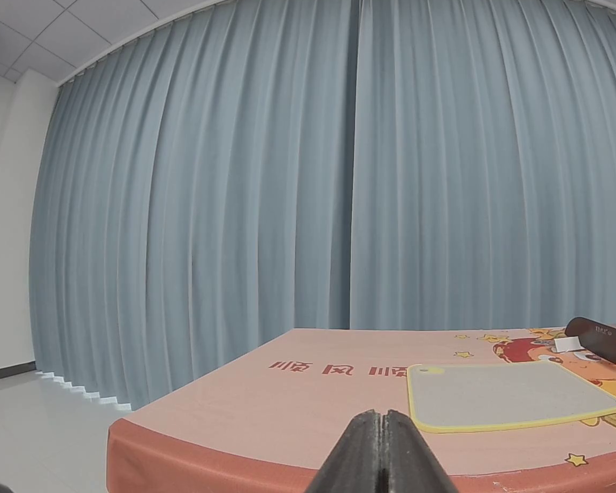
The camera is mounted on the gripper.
what is distance of the spot at pixel [189, 252] to the camera
(in feet) Round it.
That's 5 ft.
Find the depth of the spot at pixel [412, 202]. (in feet) Round it.
It's 4 ft away.
How far away does the spot at pixel [594, 113] sit from the point where this was shot (feet)? Round it.
The depth is 3 ft.
